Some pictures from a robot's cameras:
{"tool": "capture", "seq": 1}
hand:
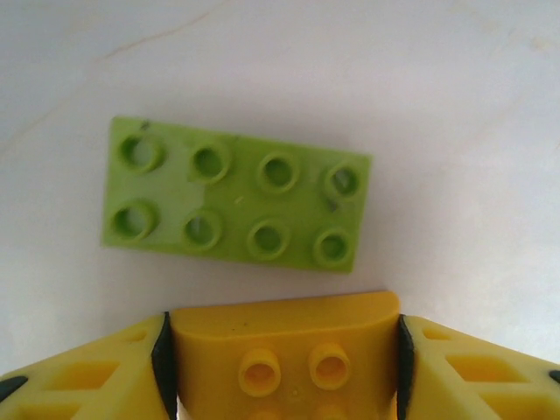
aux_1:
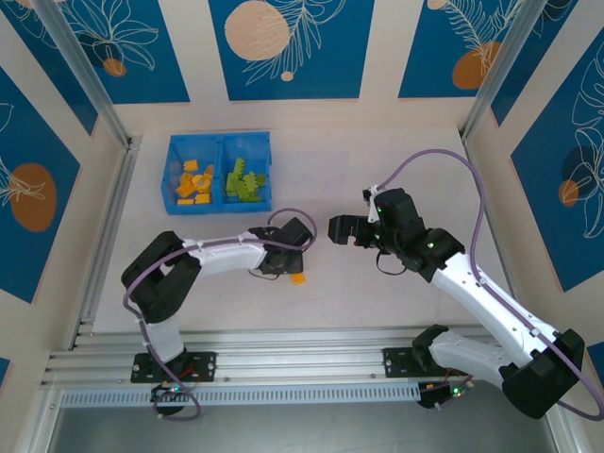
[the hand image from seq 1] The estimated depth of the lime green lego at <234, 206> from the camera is 3.3 inches.
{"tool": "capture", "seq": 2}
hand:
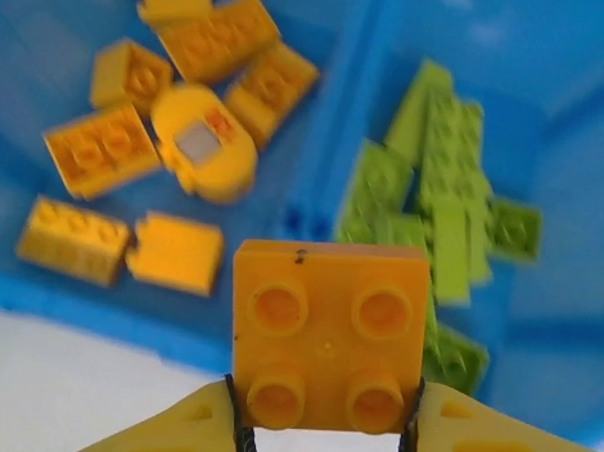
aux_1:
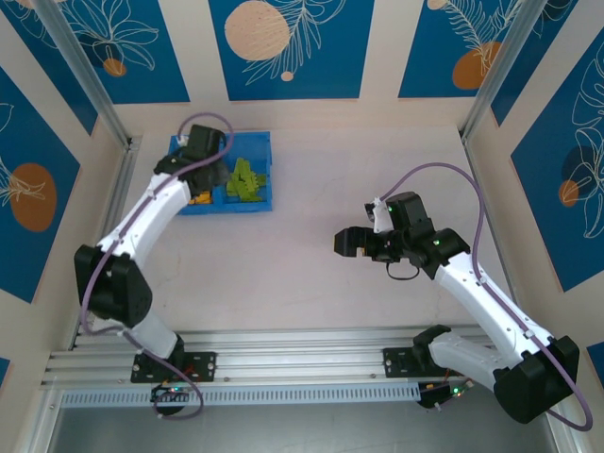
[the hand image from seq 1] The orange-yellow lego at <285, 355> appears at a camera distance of 3.1 inches.
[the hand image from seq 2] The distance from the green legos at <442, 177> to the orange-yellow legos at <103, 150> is 7.1 inches.
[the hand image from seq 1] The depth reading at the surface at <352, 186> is 3.5 inches.
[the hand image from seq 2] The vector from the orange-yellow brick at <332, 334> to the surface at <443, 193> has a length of 8.1 inches.
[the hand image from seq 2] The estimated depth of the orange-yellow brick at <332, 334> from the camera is 3.3 inches.
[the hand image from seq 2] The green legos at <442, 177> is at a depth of 10.8 inches.
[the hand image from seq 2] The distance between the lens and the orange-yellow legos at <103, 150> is 10.5 inches.
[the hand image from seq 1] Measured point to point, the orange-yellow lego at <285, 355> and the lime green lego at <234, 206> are 1.4 inches apart.
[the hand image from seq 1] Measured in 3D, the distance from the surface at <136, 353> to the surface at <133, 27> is 3.0 inches.
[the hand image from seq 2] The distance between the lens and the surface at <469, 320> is 11.7 inches.
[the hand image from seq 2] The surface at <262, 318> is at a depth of 3.2 inches.
